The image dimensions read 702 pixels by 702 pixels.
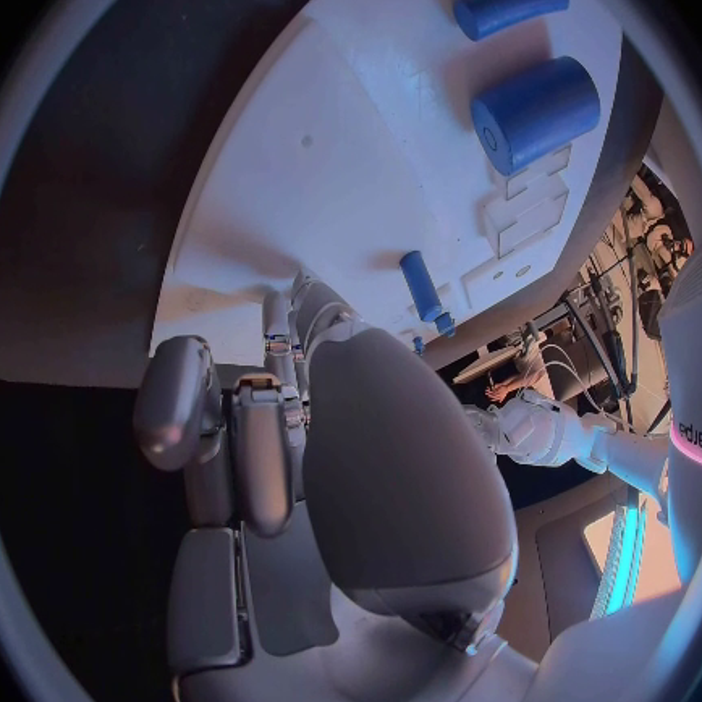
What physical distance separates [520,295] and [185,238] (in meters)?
0.472

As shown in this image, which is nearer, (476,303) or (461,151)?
(461,151)

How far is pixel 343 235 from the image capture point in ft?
0.392

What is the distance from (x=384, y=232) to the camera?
128 millimetres

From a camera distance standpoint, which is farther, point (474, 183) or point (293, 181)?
point (474, 183)

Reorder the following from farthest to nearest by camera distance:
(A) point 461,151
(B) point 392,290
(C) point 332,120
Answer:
(B) point 392,290, (A) point 461,151, (C) point 332,120

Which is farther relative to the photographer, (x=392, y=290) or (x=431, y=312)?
(x=392, y=290)

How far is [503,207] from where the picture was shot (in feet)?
0.396

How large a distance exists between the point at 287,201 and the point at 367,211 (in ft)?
0.145

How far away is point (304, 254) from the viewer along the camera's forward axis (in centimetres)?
12.2

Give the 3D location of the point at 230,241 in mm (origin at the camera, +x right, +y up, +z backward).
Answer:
(-61, 45, -95)

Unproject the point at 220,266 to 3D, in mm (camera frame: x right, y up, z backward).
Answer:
(-72, 38, -105)

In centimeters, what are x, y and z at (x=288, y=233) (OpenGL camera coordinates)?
(-3.2, 4.9, -10.6)

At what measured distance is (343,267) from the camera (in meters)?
0.144

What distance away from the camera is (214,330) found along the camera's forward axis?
0.166m

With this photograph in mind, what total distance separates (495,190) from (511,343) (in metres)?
1.700

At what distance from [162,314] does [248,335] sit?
80 millimetres

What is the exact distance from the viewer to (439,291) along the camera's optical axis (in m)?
0.225

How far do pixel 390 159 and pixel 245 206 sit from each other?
0.229 feet

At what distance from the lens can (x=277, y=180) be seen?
0.080 metres

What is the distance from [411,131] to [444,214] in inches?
2.49

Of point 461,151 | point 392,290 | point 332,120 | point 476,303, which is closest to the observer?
point 332,120

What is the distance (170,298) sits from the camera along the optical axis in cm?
11.8
